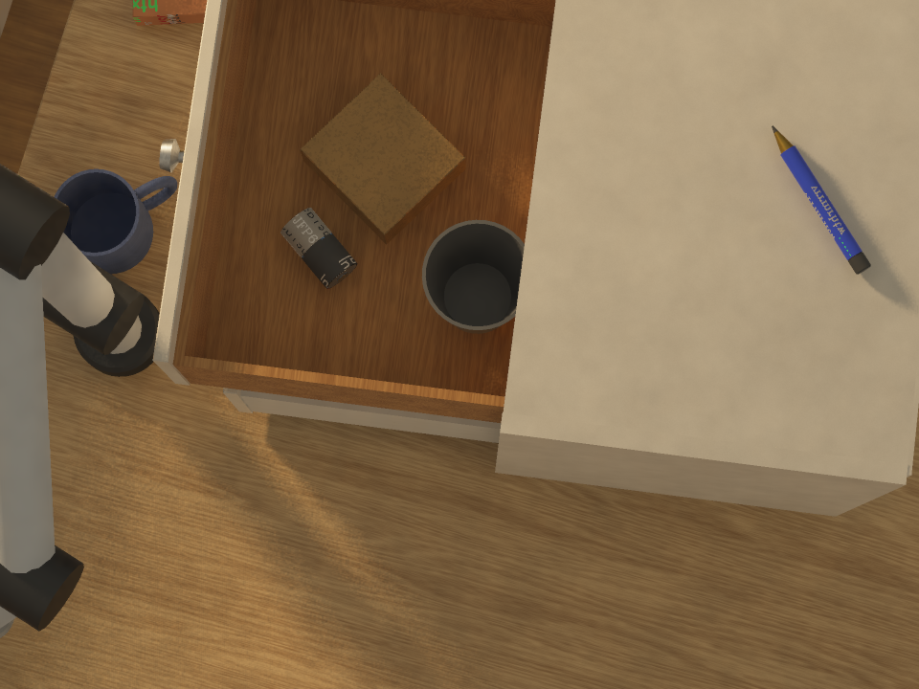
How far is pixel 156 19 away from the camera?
2063 mm

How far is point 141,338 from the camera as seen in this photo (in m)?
2.00

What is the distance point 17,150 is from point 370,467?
1.18 meters

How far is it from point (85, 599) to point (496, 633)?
368 mm

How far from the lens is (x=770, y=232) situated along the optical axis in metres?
1.72

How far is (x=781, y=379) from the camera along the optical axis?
1699 millimetres

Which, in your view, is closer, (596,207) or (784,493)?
(596,207)

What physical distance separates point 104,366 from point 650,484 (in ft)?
1.62

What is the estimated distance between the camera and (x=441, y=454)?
6.626 feet

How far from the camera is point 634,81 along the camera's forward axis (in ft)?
5.69

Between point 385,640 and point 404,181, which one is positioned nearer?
point 404,181

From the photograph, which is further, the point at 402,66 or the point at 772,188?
the point at 402,66

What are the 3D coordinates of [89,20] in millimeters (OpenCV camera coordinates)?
(-343, -301, 2081)

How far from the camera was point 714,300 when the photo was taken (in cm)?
170.8

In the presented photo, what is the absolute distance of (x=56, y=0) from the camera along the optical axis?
304.4 centimetres

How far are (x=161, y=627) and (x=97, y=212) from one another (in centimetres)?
38.1

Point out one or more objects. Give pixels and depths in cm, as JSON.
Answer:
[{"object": "cup", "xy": [474, 275], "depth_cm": 186.3}, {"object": "mug", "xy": [111, 216], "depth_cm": 204.9}]

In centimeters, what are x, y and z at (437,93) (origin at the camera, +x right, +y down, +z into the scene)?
(-1.9, -21.2, 189.0)
